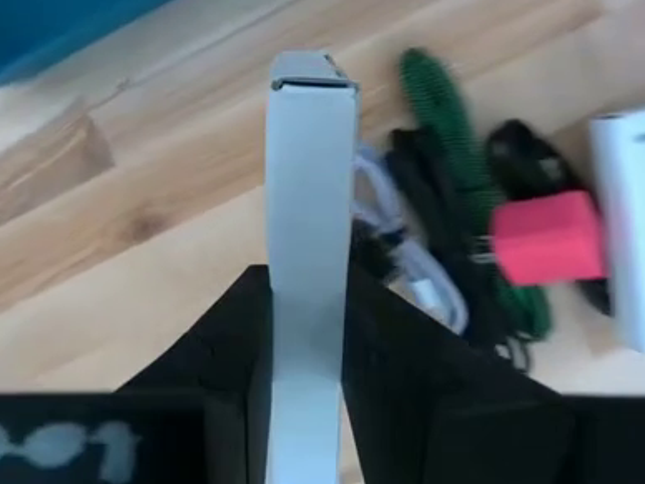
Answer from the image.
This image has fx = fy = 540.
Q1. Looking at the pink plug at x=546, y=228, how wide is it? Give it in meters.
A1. 0.048 m

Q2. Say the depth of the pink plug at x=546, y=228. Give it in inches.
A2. 9.5 in

